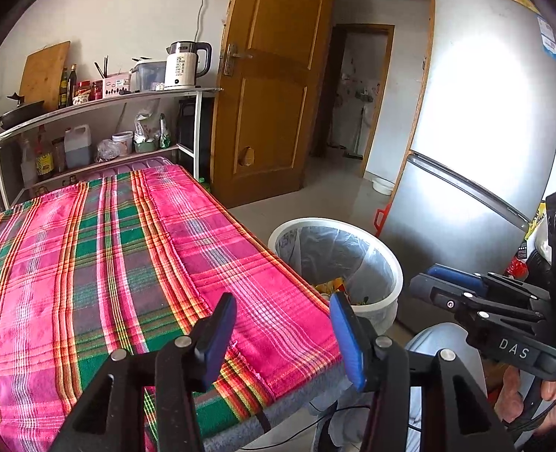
Operator: How far is it from the point at (438, 161) over to the point at (231, 50) in centimetres? Just the number.
Robot: 105.0
Operator: How far is it from the point at (298, 394) over to the point at (301, 199) in centimetres? Just the number.
Robot: 160.4
Operator: How far is it from the point at (276, 296) over to the point at (229, 245) in centimetres? Just the number.
Robot: 10.0
Operator: Give me the range from the camera to the point at (276, 296). Answer in centimetres. Just the number.
Robot: 22.7
